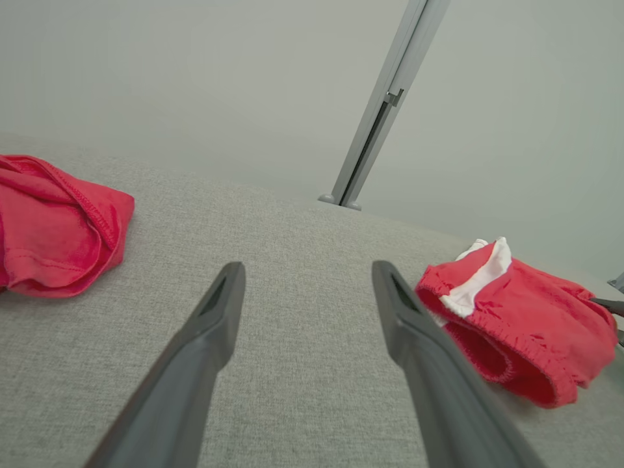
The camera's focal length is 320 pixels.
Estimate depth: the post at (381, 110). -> About 68.3 cm from the camera.
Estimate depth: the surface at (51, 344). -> About 15.7 cm from the camera.
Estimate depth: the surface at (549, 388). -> About 19.2 cm from the camera.
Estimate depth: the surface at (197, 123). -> About 64.7 cm from the camera.
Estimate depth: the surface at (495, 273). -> About 26.9 cm from the camera.
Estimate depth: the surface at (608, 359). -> About 23.6 cm from the camera.
